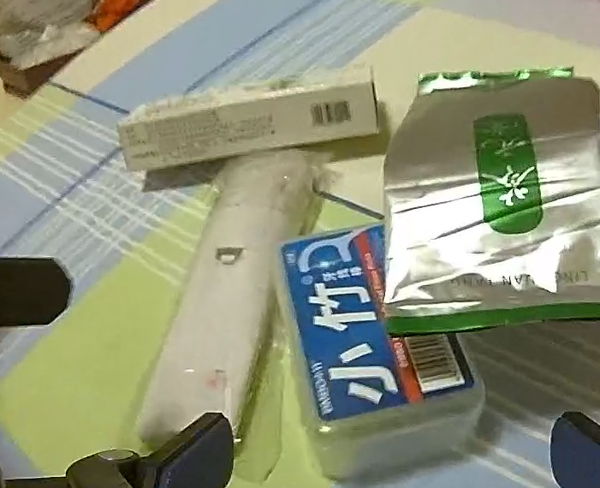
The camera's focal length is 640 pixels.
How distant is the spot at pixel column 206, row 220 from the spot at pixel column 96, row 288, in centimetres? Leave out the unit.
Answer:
6.0
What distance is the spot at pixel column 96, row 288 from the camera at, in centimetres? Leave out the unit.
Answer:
28.2
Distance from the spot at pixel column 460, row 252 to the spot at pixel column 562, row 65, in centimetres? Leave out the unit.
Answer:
20.5
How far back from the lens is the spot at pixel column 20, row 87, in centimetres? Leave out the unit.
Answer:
99.5
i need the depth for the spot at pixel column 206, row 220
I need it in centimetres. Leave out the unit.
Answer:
28.1
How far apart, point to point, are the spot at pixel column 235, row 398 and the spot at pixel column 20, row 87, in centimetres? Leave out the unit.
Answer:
95.8
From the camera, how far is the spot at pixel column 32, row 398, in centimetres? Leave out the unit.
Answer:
24.7
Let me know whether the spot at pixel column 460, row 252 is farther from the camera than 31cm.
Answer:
No
